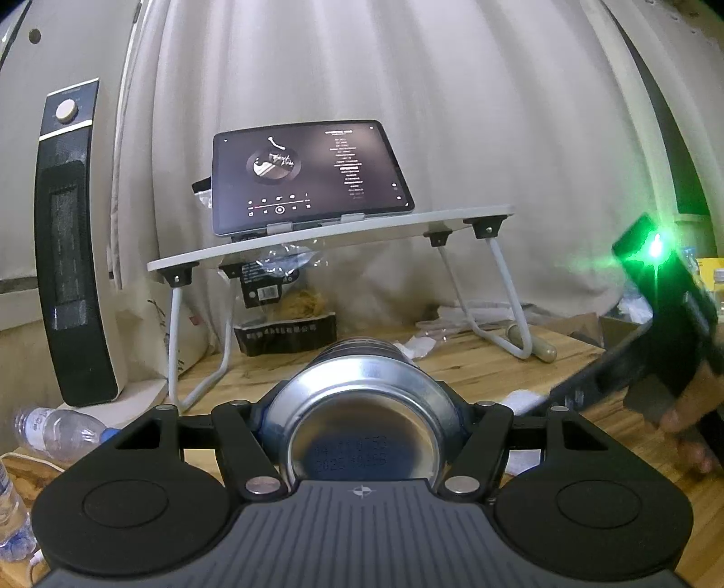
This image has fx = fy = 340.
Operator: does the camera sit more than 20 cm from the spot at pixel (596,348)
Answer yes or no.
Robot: Yes
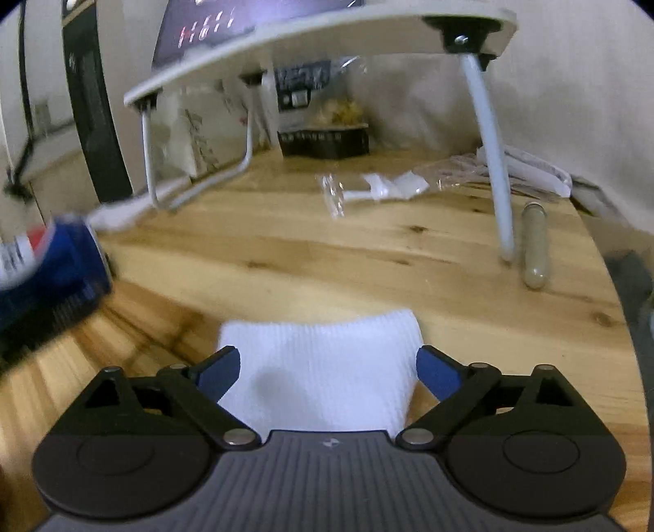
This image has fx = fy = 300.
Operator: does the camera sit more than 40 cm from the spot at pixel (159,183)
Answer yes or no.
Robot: Yes
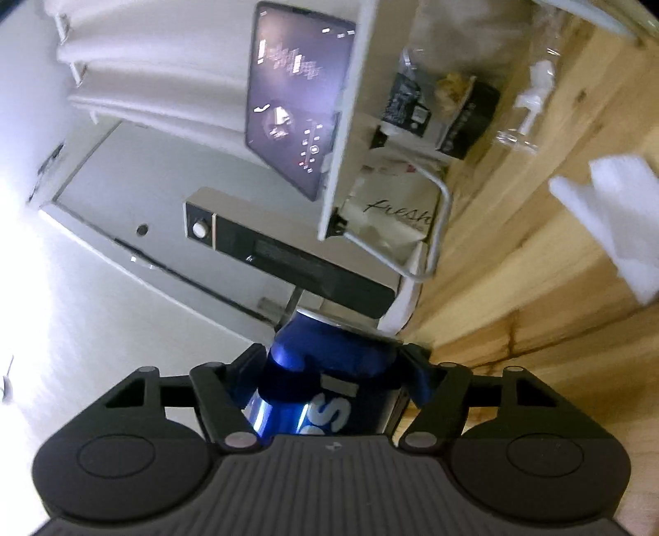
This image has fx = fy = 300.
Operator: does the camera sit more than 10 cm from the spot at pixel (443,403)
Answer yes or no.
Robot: No
